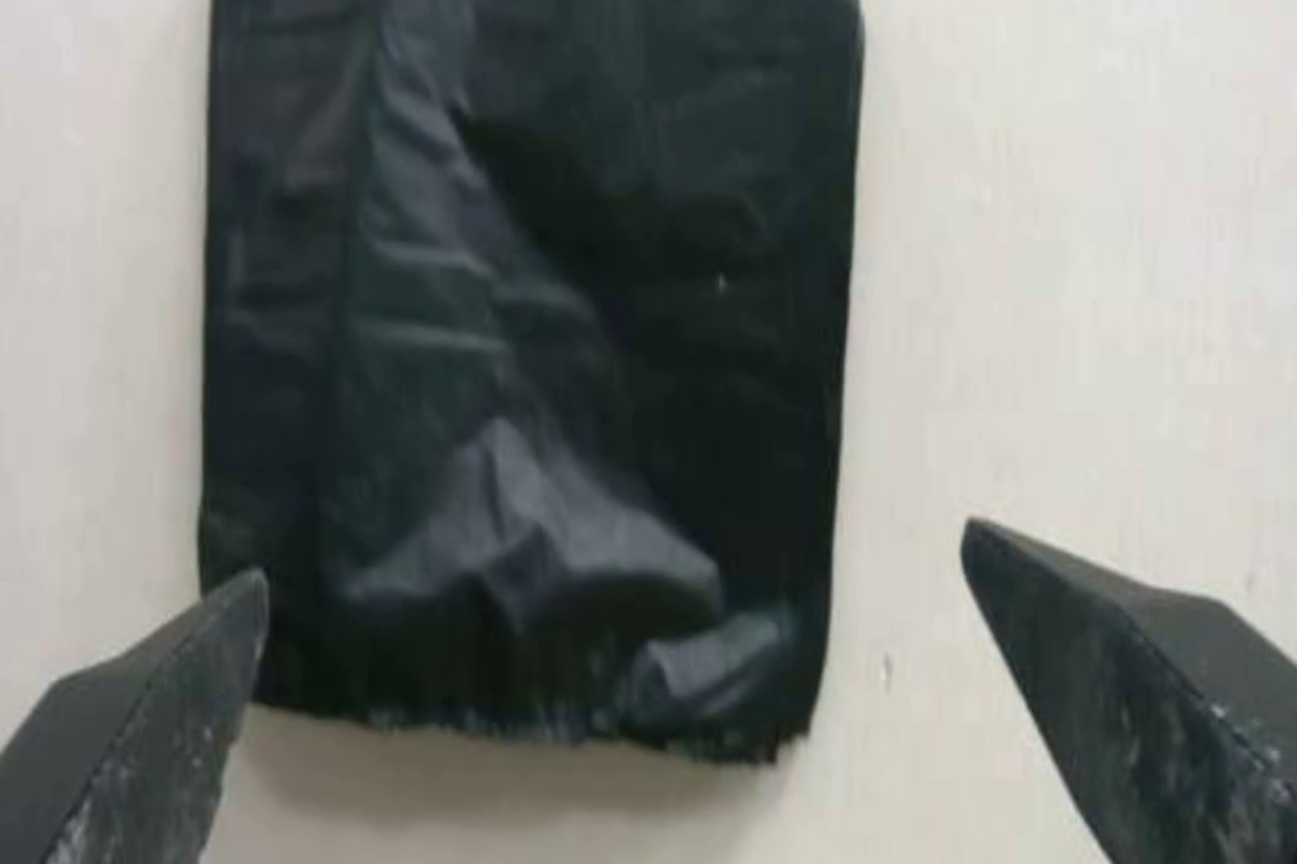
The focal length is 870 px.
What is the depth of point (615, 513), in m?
0.392
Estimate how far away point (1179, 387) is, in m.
0.384
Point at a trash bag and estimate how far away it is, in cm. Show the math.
Pixel: (534, 90)
Opposite edges: (206, 285), (846, 307)
Size in the image = √((846 − 206)² + (307 − 285)²) = 640 px
Real size ≈ 29.6 cm
Distance from the camera = focal length × real size / size in the image = 870 × 29.6 / 640 = 40.2 cm
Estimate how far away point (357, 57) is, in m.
0.388
